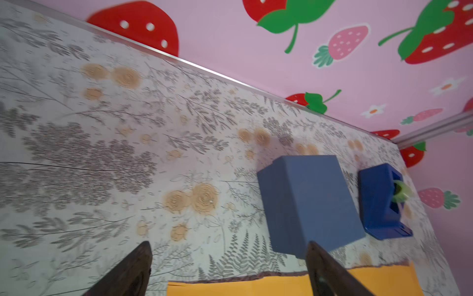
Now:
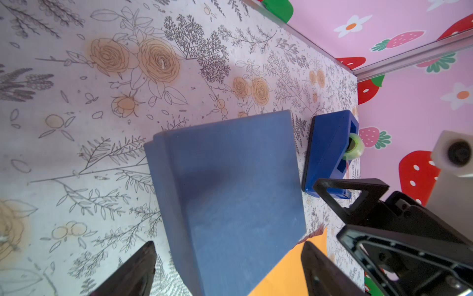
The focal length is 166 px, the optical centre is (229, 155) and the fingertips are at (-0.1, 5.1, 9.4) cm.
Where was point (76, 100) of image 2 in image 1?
[234, 150]
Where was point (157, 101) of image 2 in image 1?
[261, 153]
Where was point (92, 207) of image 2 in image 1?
[237, 197]
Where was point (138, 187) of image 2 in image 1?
[254, 193]
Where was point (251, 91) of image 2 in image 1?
[307, 151]
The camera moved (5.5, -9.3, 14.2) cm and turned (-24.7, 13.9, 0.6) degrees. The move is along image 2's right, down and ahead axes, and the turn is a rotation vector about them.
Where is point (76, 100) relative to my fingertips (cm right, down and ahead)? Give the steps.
In image 1: (234, 150)
Lens distortion: small
Corrected for the turn = (234, 150) rotated by (24.7, -13.9, -0.6) degrees = (190, 71)
Shift in x = 190 - 76 = 114 px
Pixels from centre = 190 - 229 = -39 px
Depth = (focal length · move right - pixels from centre · move ahead) / shift = (166 · 5.5 - (-39) · 14.2) / 114 = (913 - (-553.8)) / 114 = 1466.8 / 114 = 12.9 cm
Right of the camera ≈ -11.9 cm
Down from the camera ≈ -4.1 cm
Offset = (right, down, depth) - fingertips = (-11.9, -4.1, 12.9) - (-0.1, 5.1, 9.4) = (-11.8, -9.2, 3.5) cm
Would closing now pinch that exact spot? no
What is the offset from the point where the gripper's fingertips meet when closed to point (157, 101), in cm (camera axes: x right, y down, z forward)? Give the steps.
In image 1: (261, 153)
Lens distortion: small
Corrected for the turn = (261, 153) rotated by (24.7, -13.9, -0.6) degrees = (220, 76)
Shift in x = 220 - 157 = 63 px
Pixels from centre = 220 - 229 = -9 px
Depth = (focal length · move right - pixels from centre · move ahead) / shift = (166 · 5.5 - (-9) · 14.2) / 63 = (913 - (-127.8)) / 63 = 1040.8 / 63 = 16.5 cm
Right of the camera ≈ -7.2 cm
Down from the camera ≈ -5.1 cm
Offset = (right, down, depth) - fingertips = (-7.2, -5.1, 16.5) - (-0.1, 5.1, 9.4) = (-7.1, -10.2, 7.1) cm
Would closing now pinch that exact spot? no
